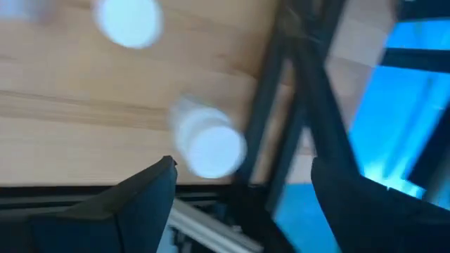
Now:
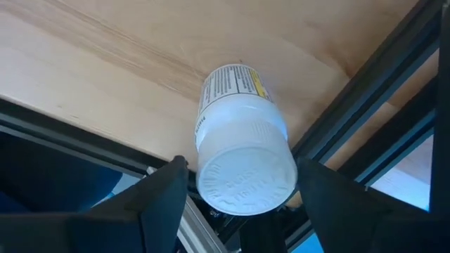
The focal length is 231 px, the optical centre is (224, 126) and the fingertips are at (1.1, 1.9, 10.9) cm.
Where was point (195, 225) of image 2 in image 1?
[205, 222]
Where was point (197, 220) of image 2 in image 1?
[206, 219]
